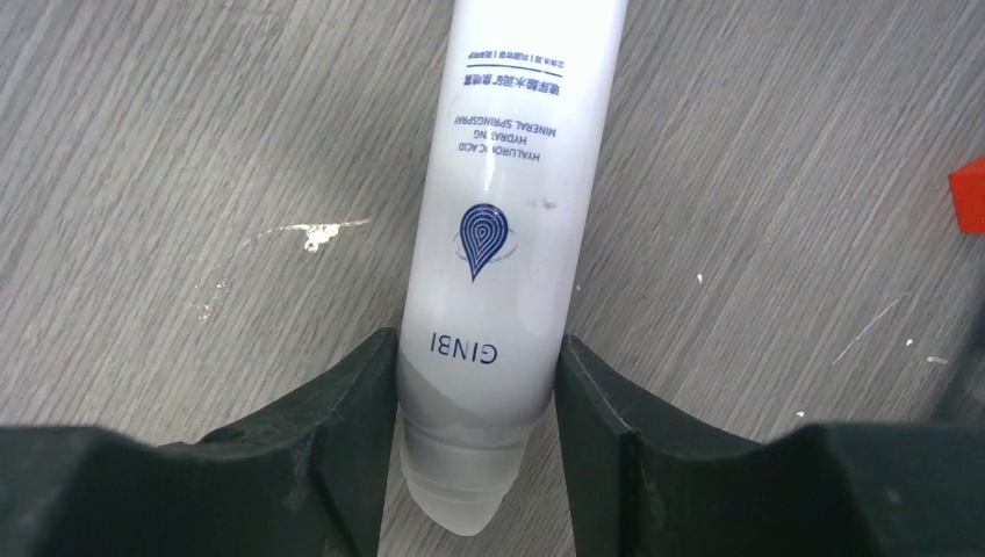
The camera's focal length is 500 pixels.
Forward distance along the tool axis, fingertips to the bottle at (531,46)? about 2.5cm
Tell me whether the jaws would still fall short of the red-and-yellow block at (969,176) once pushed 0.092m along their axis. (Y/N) N
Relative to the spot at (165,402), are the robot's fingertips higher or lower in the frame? higher
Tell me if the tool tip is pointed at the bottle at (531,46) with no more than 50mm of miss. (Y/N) N
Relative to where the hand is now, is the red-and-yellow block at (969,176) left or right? right
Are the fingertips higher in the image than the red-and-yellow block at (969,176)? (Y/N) N
